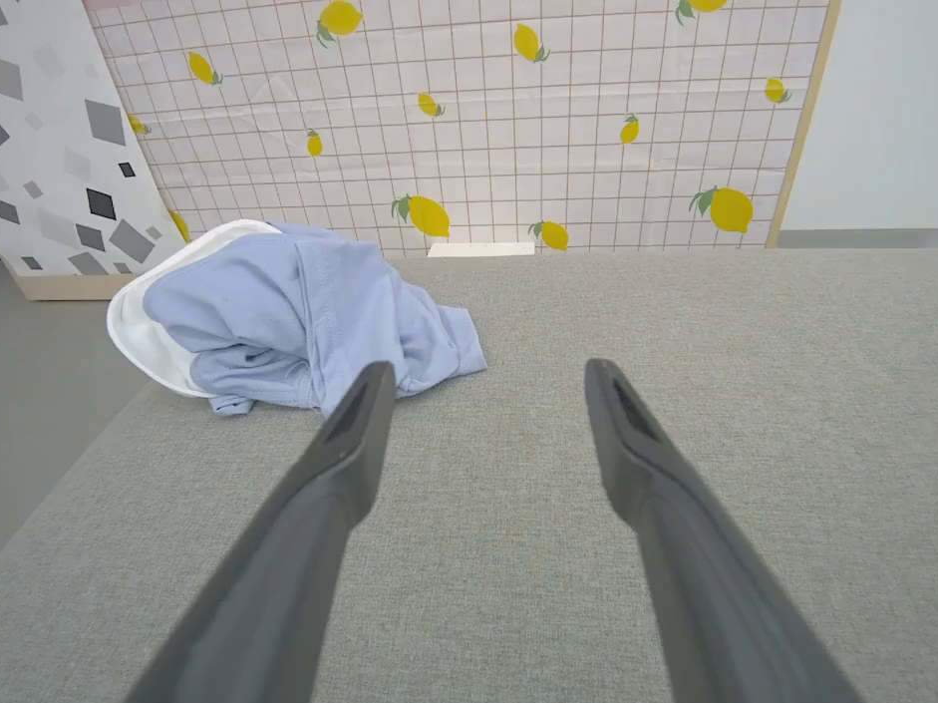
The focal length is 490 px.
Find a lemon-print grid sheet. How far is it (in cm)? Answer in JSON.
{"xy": [571, 126], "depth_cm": 86.4}
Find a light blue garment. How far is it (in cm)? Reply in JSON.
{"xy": [287, 310], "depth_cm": 31.8}
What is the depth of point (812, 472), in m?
0.250
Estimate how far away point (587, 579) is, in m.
0.220
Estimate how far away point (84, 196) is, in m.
1.040
